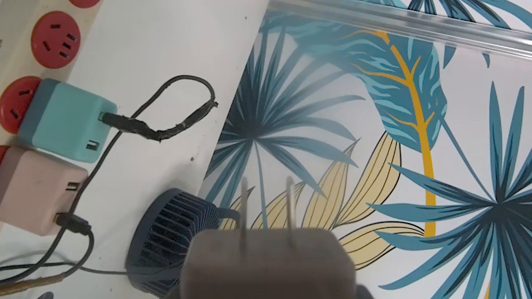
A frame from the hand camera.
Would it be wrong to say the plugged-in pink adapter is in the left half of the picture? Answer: no
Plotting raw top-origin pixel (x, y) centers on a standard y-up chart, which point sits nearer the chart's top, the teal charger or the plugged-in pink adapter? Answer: the plugged-in pink adapter
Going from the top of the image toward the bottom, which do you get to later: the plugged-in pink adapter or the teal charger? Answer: the plugged-in pink adapter
